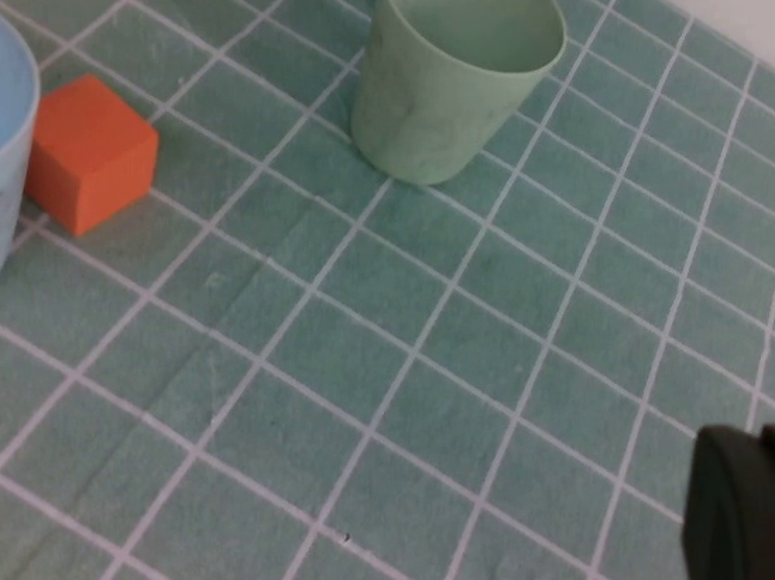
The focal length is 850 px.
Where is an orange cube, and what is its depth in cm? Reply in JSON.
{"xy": [92, 164], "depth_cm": 29.8}
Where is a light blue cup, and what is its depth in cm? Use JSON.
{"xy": [0, 65], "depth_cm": 26.6}
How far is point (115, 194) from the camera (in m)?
0.321
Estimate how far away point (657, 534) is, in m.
0.344
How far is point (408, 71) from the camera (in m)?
0.331
